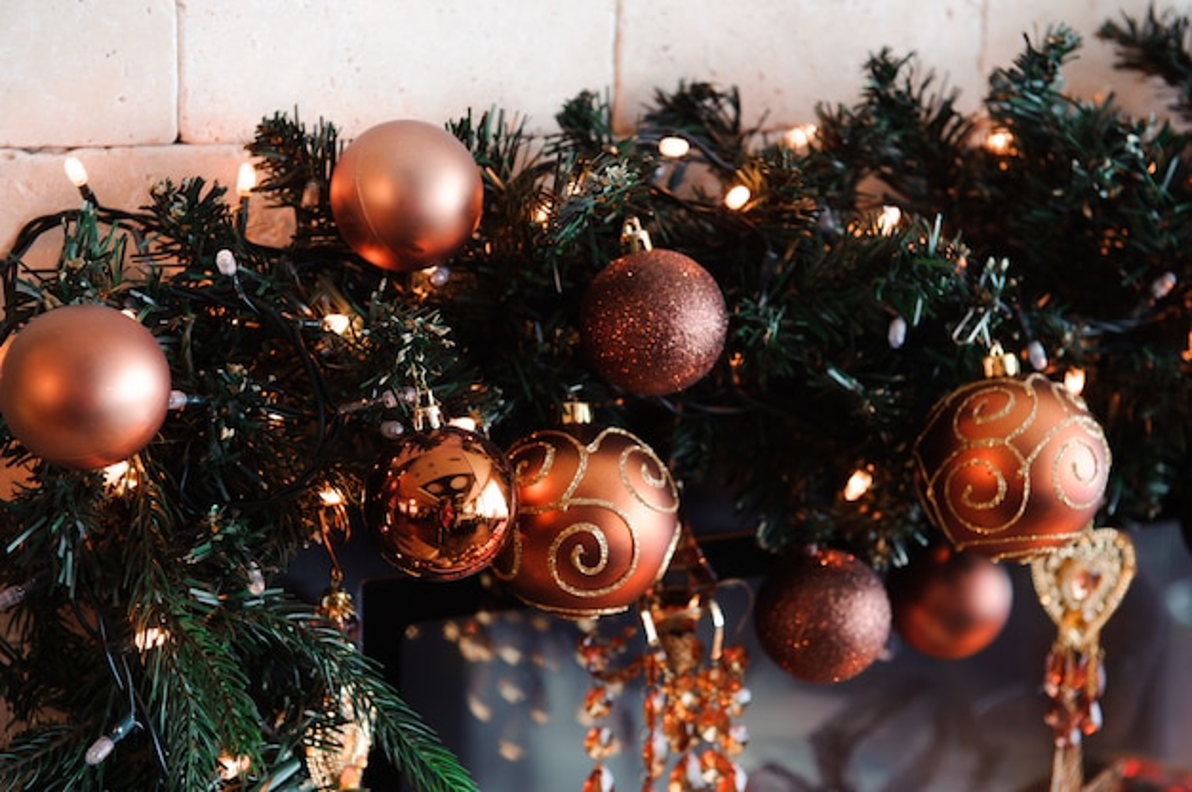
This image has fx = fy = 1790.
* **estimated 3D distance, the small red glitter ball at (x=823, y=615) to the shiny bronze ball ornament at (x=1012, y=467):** 4.4 in
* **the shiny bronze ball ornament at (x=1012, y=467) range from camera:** 29.0 in
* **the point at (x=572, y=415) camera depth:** 28.0 in
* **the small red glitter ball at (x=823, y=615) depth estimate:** 31.1 in
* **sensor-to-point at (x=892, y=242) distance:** 28.7 in
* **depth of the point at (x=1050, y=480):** 28.9 in
